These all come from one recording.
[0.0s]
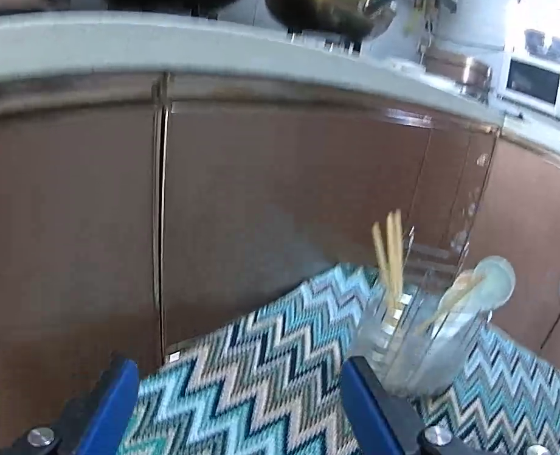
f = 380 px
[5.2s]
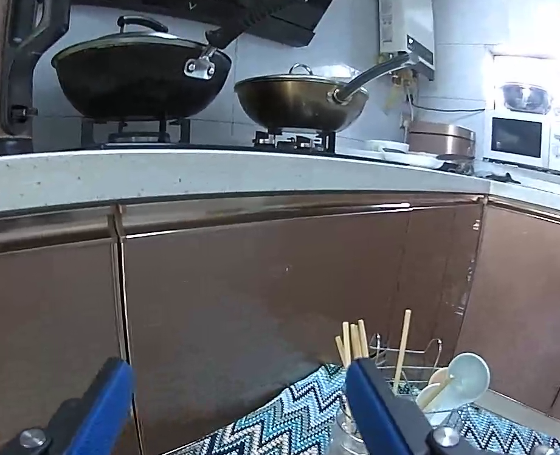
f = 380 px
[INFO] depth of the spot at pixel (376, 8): 147.8 cm
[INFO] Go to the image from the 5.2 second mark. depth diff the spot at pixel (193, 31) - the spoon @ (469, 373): 60.5 cm
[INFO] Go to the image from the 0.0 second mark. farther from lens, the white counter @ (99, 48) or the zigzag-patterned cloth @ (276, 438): The zigzag-patterned cloth
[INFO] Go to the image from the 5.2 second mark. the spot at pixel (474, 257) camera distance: 114.5 cm
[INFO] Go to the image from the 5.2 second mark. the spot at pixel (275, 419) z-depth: 45.8 cm
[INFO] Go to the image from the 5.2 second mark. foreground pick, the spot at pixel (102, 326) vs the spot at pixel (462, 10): The spot at pixel (102, 326)
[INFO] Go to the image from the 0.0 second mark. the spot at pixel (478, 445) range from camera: 32.7 cm
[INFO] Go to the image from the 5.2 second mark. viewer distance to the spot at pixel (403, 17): 139.8 cm
